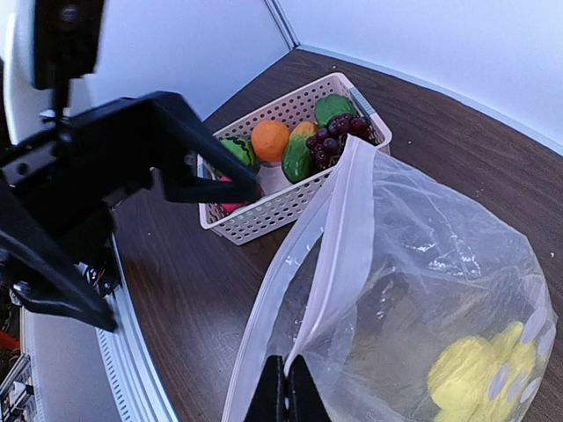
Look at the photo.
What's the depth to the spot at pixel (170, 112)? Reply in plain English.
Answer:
It's about 0.142 m away.
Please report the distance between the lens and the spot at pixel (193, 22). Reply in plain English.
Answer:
Roughly 0.623 m.
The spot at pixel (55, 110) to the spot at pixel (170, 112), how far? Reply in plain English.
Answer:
Approximately 0.062 m.
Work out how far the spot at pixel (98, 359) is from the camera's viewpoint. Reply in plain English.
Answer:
The camera is 0.473 m from the spot at pixel (98, 359).
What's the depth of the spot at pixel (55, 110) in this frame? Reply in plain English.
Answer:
Roughly 0.111 m from the viewpoint.
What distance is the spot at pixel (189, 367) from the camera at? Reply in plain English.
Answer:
Depth: 0.397 m.
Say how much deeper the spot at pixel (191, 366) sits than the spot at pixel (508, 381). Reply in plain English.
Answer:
It's 0.203 m farther away.
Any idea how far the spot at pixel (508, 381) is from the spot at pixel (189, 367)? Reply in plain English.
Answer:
It's about 0.419 m.
